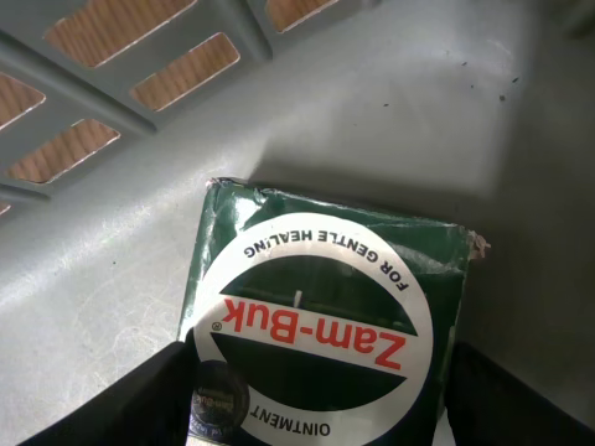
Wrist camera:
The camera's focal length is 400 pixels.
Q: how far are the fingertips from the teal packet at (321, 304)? About 1.9 centimetres.
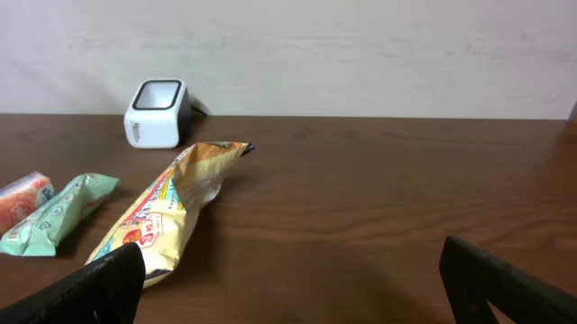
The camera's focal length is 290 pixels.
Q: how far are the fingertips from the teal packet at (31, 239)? About 31.9 centimetres.
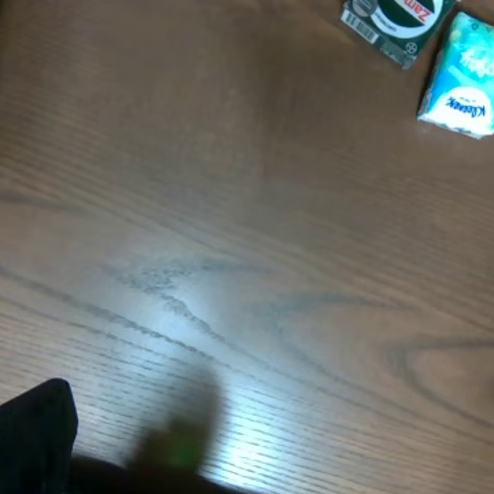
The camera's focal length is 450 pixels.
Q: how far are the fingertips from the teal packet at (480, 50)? About 31.2 centimetres.
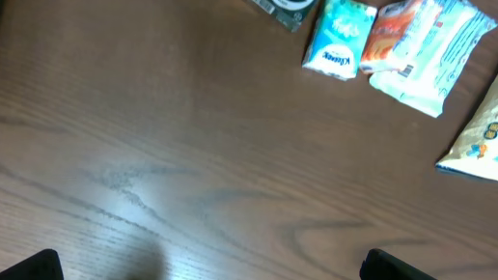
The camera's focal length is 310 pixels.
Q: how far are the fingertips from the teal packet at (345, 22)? About 31.0 centimetres.
